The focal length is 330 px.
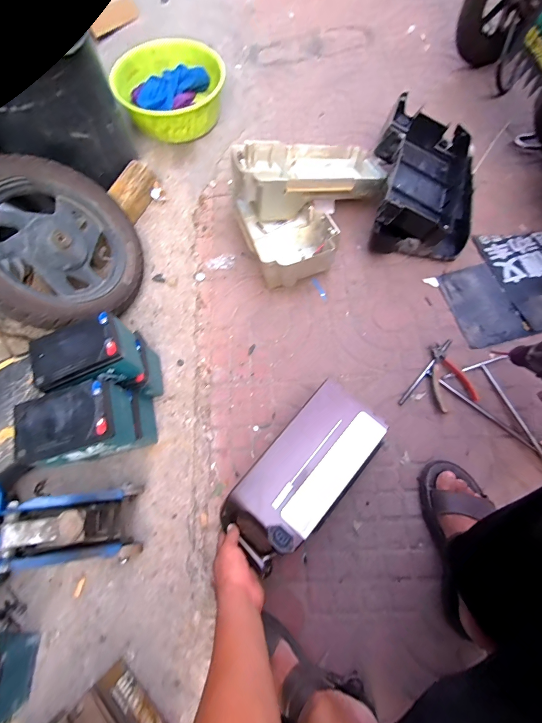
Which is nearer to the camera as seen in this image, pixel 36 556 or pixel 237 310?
pixel 36 556

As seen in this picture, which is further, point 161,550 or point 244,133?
point 244,133

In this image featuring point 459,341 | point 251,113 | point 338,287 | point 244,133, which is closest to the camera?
point 459,341

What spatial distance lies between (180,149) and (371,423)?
994 mm

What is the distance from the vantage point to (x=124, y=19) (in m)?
1.379

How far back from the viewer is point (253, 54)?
125.7 cm

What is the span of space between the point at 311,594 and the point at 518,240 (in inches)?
37.54

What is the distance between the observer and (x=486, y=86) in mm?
1059

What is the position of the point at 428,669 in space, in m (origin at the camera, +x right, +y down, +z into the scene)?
(0.265, 0.519, 0.561)

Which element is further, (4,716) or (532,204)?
(532,204)

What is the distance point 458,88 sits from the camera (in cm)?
107.7

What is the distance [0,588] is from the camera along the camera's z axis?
24.59 inches

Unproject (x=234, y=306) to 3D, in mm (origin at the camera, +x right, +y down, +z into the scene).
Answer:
(-92, -138, 841)

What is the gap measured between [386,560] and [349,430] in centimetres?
25.6

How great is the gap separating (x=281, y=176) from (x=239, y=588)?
3.121 ft

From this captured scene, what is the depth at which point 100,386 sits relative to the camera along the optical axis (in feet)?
1.772

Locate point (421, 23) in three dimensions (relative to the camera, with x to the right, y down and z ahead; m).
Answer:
(0.541, -1.214, 1.194)

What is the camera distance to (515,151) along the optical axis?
0.975 meters

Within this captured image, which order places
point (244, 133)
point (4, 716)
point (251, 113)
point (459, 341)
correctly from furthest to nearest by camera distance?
1. point (251, 113)
2. point (244, 133)
3. point (459, 341)
4. point (4, 716)

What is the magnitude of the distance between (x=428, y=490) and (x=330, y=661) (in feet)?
1.118

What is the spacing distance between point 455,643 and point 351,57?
168.9 cm

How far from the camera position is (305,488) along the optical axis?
1.954ft

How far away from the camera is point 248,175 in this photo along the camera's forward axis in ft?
2.501
